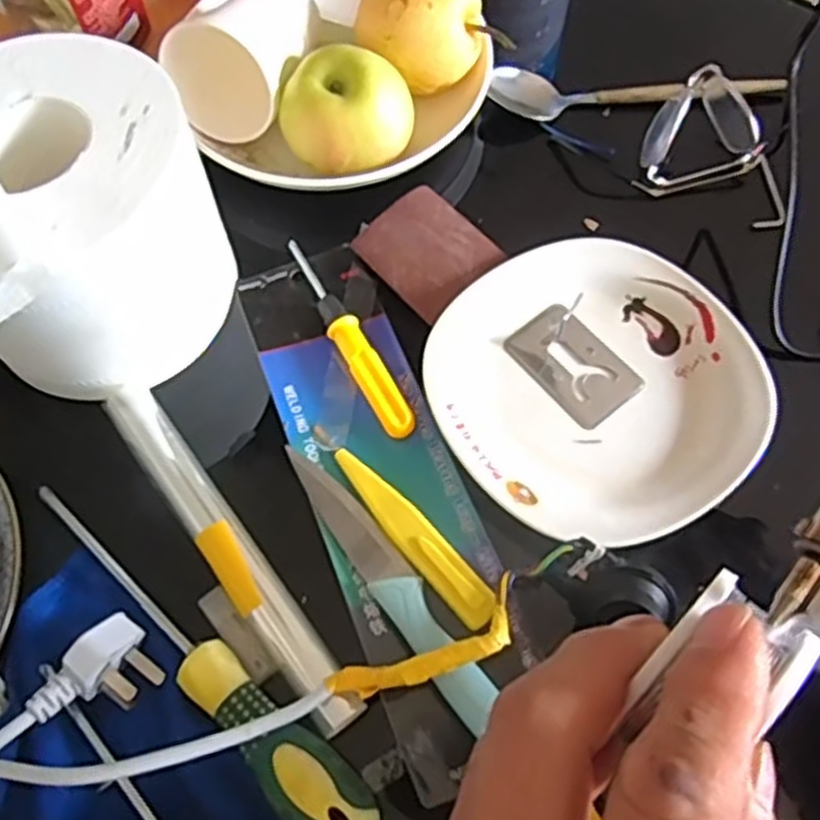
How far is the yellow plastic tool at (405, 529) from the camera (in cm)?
38.3
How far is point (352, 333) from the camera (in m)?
0.433
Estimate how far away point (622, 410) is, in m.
0.404
